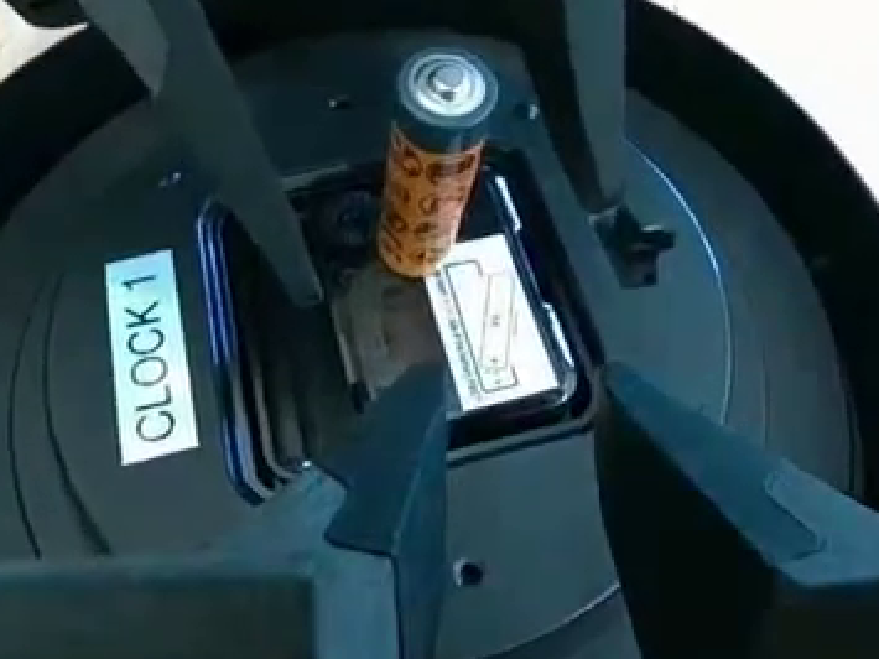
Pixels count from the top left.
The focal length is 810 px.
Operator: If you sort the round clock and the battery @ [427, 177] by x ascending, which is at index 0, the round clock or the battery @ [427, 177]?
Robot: the round clock
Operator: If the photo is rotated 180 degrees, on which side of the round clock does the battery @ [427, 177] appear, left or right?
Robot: left
